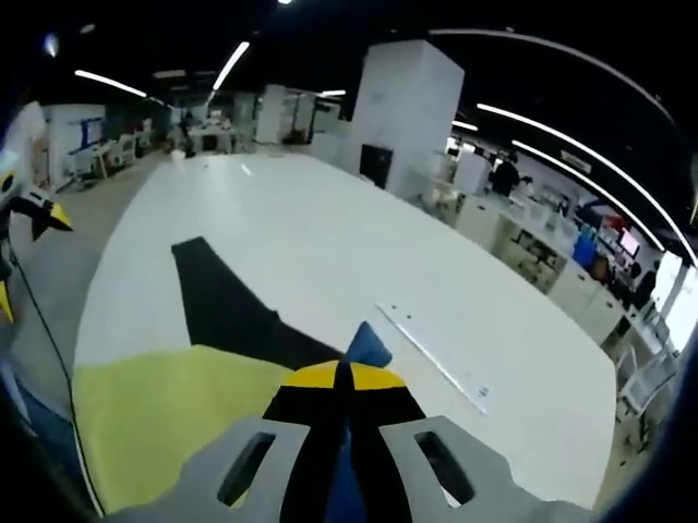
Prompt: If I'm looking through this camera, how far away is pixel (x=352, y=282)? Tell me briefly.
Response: That's 47.0 centimeters.

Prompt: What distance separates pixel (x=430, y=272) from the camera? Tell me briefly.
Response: About 56.4 centimeters.

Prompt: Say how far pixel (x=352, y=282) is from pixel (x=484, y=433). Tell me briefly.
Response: It's about 37.5 centimeters.

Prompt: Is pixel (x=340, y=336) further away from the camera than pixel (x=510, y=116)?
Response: no

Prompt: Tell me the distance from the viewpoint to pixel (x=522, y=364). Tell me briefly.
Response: Somewhere near 33.6 centimeters.

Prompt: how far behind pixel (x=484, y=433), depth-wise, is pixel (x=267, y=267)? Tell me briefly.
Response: By about 23.5 centimeters.

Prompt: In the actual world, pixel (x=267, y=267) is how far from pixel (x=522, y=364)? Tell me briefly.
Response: Roughly 57.3 centimeters in a straight line.

